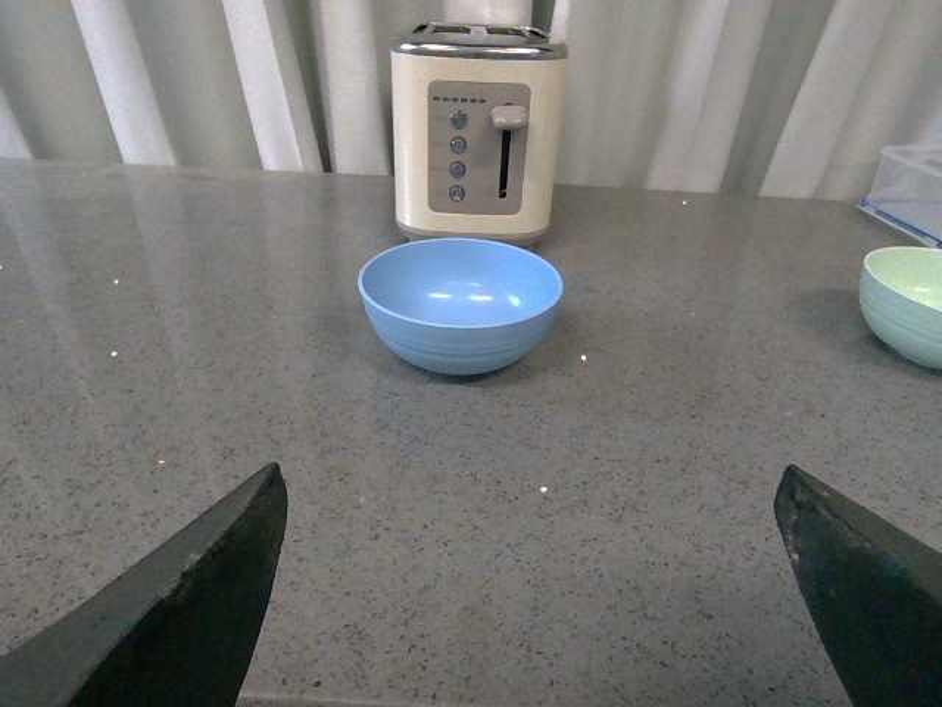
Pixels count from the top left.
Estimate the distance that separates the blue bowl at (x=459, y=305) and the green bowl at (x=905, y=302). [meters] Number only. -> 0.311
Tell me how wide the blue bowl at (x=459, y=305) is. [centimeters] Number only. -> 11.9
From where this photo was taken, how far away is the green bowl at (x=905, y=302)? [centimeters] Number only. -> 39.7
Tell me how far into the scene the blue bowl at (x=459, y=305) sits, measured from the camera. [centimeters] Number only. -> 45.6
